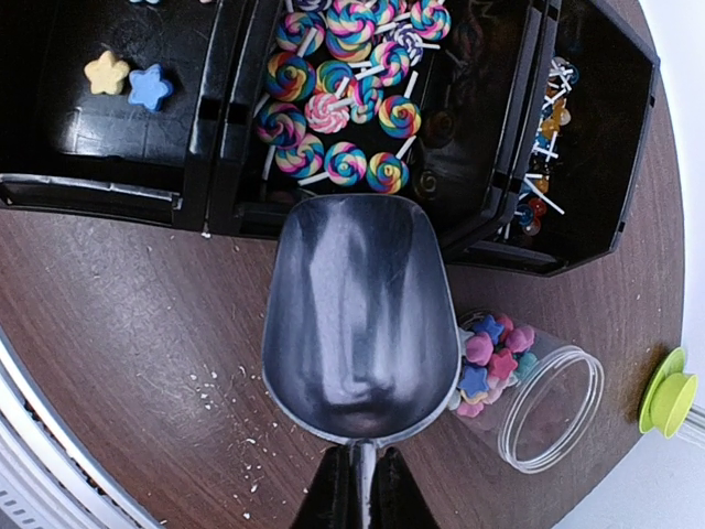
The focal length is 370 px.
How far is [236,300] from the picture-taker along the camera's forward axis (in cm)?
21.1

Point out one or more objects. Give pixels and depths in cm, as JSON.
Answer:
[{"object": "rounded metal scoop", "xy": [358, 320], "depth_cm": 11.5}, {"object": "glossy black plastic compartment tray", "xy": [226, 122], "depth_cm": 11.5}]

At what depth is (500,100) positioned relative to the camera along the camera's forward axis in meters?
0.151

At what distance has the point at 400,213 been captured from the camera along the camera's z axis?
140 millimetres

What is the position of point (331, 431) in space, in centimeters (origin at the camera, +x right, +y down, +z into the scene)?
(-0.7, 4.4, 9.0)

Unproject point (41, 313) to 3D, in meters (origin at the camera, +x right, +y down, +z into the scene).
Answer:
(-0.192, 0.031, 0.168)

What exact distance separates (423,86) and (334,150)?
0.067 m

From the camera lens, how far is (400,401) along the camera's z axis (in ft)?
0.328

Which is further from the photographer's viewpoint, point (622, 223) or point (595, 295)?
point (595, 295)

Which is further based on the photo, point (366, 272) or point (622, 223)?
point (622, 223)

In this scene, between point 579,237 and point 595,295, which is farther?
point 595,295

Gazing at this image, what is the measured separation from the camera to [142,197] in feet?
0.471

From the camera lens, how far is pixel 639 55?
0.167 meters

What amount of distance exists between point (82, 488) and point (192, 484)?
0.300ft

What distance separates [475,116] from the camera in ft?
0.548

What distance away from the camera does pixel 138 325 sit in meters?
0.192

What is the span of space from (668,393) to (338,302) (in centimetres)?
59.8

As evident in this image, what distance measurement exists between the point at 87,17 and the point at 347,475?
25.3 centimetres
